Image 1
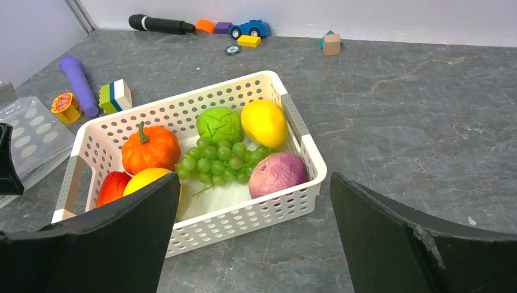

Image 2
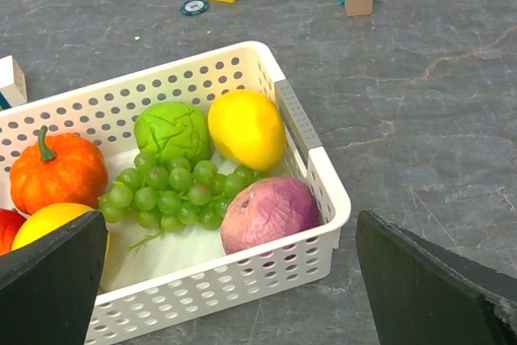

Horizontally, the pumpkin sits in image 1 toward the left.
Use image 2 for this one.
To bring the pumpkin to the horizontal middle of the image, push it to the right.
